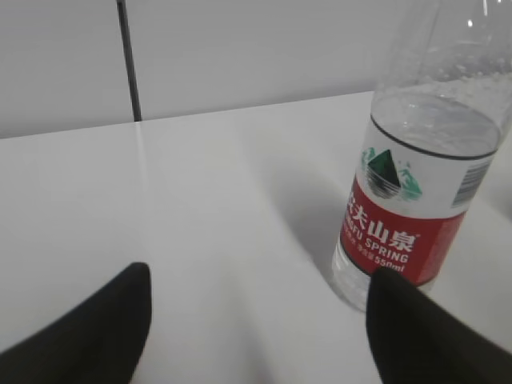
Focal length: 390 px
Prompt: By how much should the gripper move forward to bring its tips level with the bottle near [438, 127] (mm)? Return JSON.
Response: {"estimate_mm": 64}

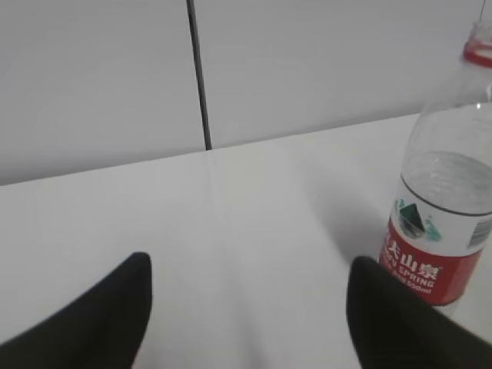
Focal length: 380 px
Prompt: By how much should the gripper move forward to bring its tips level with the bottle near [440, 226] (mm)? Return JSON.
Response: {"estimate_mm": 96}

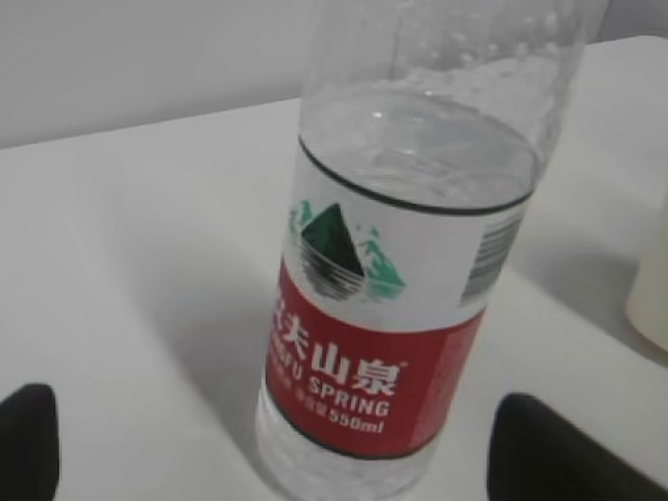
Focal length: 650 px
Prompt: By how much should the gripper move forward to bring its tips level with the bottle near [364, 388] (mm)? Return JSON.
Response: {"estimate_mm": 45}

